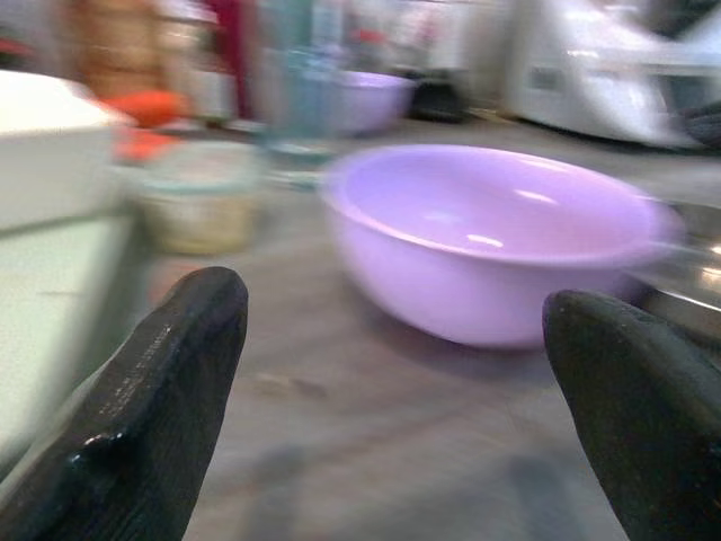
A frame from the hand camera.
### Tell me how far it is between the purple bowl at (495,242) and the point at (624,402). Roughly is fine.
18 centimeters.

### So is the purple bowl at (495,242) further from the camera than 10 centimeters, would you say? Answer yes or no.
Yes.

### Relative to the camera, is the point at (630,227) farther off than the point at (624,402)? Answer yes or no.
Yes.

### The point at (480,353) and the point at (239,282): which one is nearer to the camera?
The point at (239,282).

